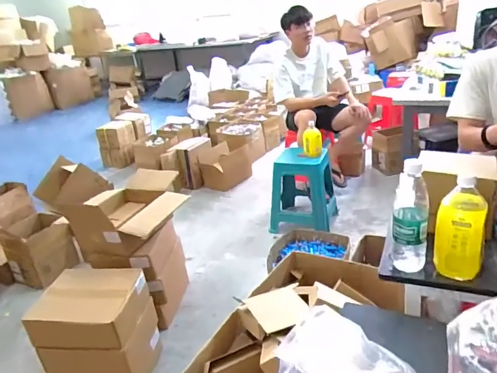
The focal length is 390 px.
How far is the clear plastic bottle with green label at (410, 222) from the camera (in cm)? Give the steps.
Endpoints: (414, 158), (407, 272)
Real span ≈ 23.3 cm
Apparent span = √((414 - 407)² + (272 - 158)²) = 114 px
Distance from the camera = focal length × real span / apparent span = 390 × 23.3 / 114 = 79.7 cm
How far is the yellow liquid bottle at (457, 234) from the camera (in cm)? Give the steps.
Endpoints: (465, 175), (454, 280)
Real span ≈ 20.3 cm
Apparent span = √((465 - 454)² + (280 - 175)²) = 106 px
Distance from the camera = focal length × real span / apparent span = 390 × 20.3 / 106 = 74.7 cm
